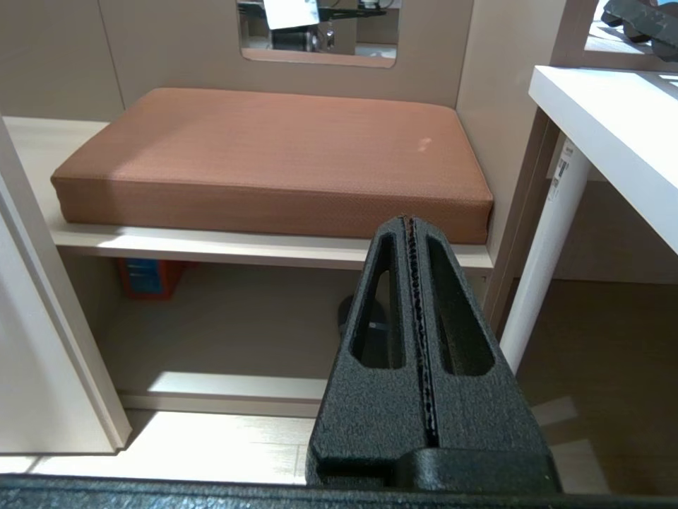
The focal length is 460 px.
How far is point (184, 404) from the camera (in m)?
0.911
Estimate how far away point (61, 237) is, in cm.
68.9
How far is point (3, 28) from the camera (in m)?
0.940
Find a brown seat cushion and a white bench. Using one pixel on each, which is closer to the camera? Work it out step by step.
Brown seat cushion: at (276, 156), depth ≈ 75.6 cm
White bench: at (671, 184), depth ≈ 30.1 cm
Compare the depths: 30.1 < 75.6
Closer to the camera: white bench
